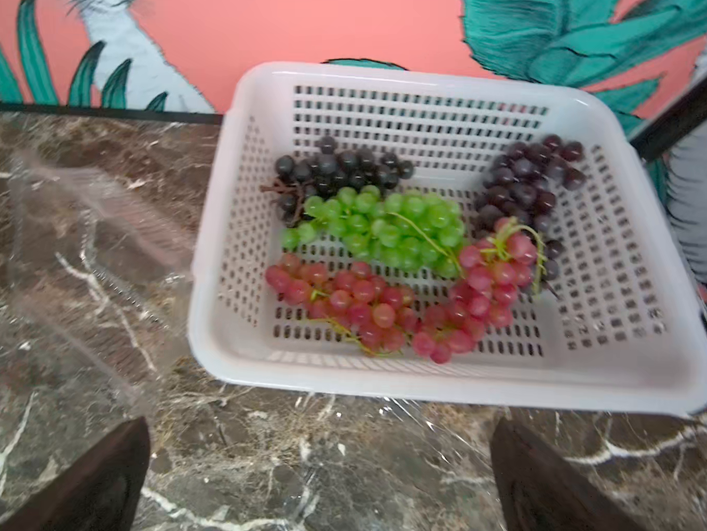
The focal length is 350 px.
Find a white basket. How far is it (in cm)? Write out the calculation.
Location: (607, 347)
Edge pixels: (202, 218), (679, 256)
Apparent size = sqrt((679 - 202)**2 + (256 - 218)**2) = 479 px
True size ~ 35.8 cm
Depth = focal length * true size / apparent size = 350 * 35.8 / 479 = 26.2 cm
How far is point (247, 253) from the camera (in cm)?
29.6
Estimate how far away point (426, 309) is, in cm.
31.5
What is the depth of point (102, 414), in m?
0.290
